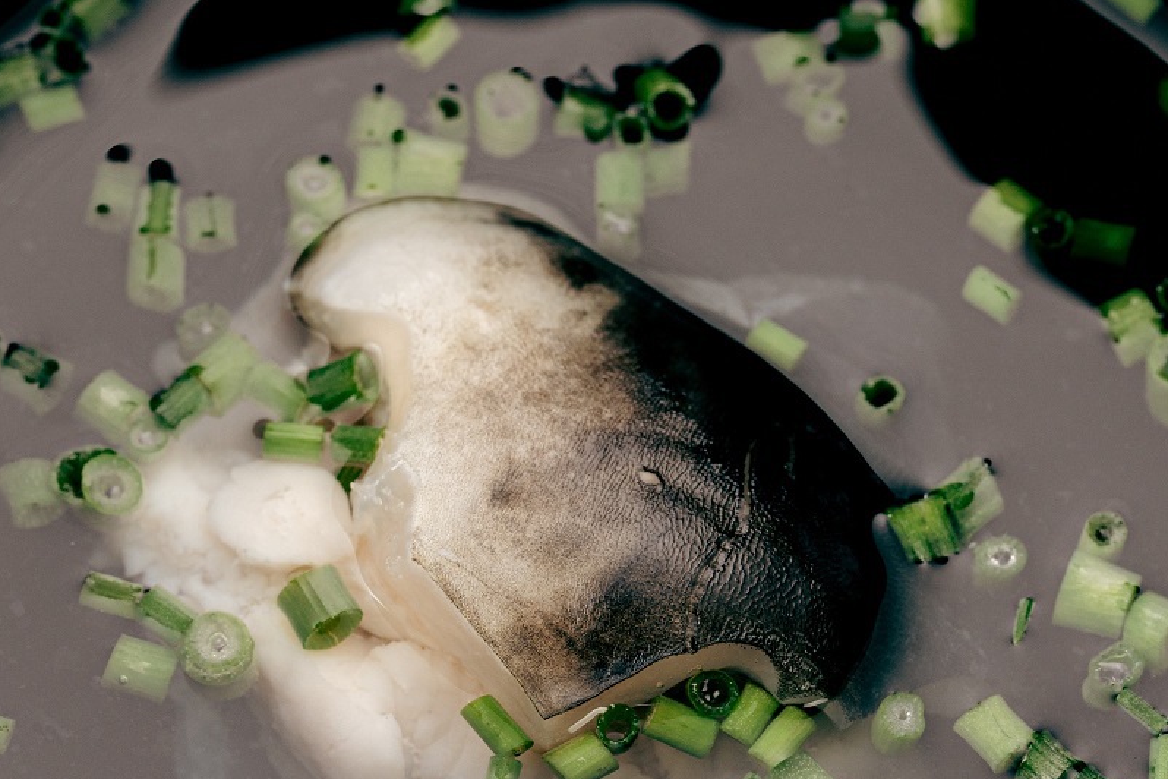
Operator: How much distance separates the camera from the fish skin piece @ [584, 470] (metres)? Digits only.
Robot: 0.230
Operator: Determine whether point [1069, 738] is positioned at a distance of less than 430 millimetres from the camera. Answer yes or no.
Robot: Yes.
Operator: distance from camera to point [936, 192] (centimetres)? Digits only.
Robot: 25.1
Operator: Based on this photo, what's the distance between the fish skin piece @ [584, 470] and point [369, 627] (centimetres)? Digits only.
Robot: 1.6
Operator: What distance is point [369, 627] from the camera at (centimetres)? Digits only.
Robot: 23.4
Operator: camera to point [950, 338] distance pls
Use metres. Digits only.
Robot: 0.244
